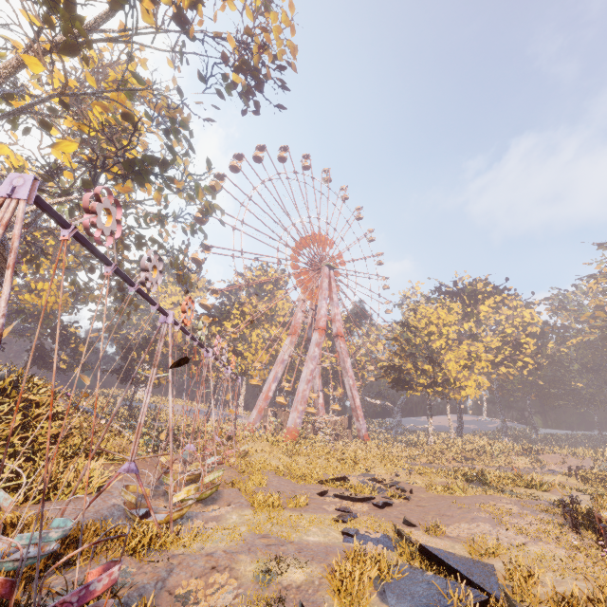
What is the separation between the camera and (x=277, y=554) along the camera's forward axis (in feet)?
25.7

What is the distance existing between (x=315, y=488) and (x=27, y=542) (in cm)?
1214

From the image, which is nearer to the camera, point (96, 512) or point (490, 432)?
point (96, 512)

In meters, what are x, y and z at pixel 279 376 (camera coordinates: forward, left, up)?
(45.06, 3.59, -10.77)

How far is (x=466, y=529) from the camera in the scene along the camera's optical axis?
10648mm

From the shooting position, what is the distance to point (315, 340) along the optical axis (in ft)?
140

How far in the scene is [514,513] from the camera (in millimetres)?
12375

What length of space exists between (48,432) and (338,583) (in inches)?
236

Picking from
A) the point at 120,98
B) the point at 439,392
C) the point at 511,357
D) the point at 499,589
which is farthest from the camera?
the point at 511,357

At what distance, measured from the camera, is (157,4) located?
13445 millimetres

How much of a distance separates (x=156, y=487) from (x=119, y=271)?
11.1 metres

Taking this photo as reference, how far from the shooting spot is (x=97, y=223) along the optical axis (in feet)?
19.6

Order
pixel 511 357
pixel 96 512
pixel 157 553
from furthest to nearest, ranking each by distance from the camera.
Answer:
1. pixel 511 357
2. pixel 96 512
3. pixel 157 553

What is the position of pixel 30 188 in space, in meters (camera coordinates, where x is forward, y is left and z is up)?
(4.38, 3.94, 1.66)

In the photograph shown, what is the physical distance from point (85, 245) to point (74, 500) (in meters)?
10.1

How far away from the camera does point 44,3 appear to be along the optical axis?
40.2ft

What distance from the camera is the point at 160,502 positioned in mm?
12148

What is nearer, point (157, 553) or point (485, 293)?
point (157, 553)

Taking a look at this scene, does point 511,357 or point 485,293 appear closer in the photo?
point 511,357

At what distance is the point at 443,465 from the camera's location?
32.9m

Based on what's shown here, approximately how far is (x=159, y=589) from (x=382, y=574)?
15.9 feet

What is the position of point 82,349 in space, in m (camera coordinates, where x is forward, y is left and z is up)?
(47.56, 34.56, -7.21)

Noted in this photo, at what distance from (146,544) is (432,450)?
3792 cm
